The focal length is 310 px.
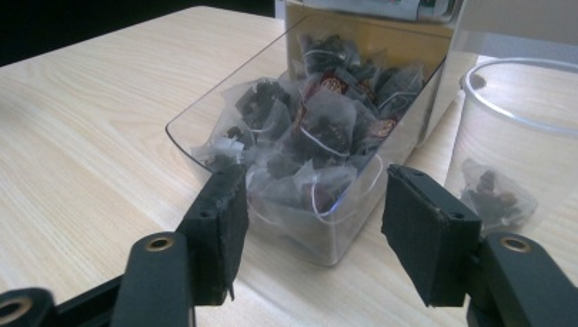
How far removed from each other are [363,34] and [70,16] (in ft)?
2.804

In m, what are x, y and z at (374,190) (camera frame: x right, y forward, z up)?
(0.050, 0.183, -0.016)

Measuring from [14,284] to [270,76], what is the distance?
0.212 m

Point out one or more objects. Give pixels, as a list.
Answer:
- clear plastic cup (527, 123)

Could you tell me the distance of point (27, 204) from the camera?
0.232 metres

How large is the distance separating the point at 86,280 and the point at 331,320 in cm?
14.5

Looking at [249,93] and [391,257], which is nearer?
[391,257]

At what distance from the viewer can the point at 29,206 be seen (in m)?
0.230

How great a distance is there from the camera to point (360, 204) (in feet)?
0.554

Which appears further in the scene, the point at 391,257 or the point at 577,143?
the point at 391,257

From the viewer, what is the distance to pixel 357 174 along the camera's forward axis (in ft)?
0.487

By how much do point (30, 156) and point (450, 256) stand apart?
1.121ft

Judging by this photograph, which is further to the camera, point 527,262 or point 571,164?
point 571,164

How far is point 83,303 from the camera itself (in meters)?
0.060

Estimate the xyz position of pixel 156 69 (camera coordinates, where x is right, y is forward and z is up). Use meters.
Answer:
(-0.174, 0.405, 0.123)

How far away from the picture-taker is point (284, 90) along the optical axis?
22.1cm

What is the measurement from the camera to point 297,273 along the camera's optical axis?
18.1 cm

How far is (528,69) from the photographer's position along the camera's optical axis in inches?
6.36
